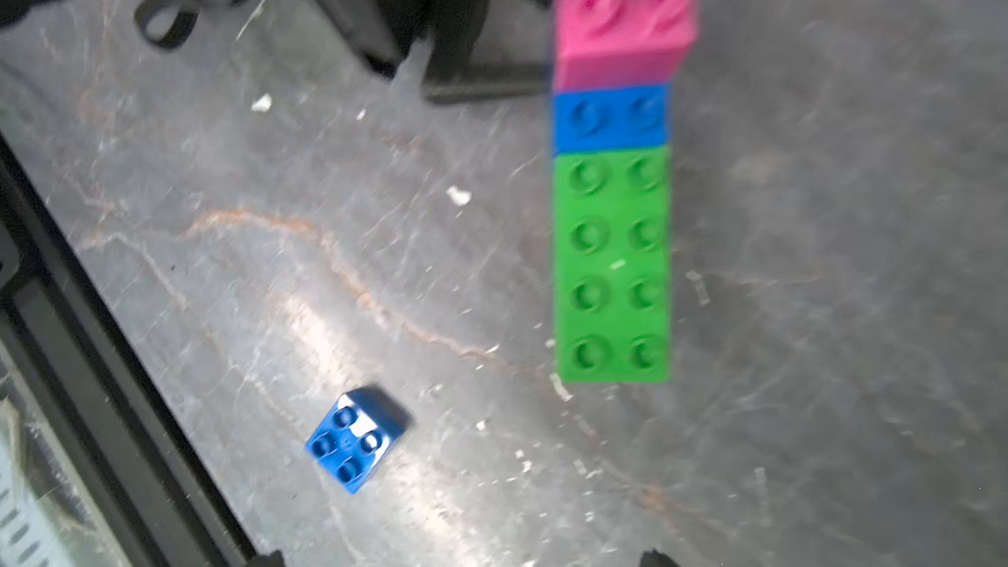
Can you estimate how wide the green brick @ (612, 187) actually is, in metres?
About 0.03 m.
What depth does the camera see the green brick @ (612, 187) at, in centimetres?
About 13 cm.
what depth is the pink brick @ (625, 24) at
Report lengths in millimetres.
About 108 mm.
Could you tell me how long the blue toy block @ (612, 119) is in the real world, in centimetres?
About 3 cm.
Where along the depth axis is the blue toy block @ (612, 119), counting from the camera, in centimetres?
About 12 cm.
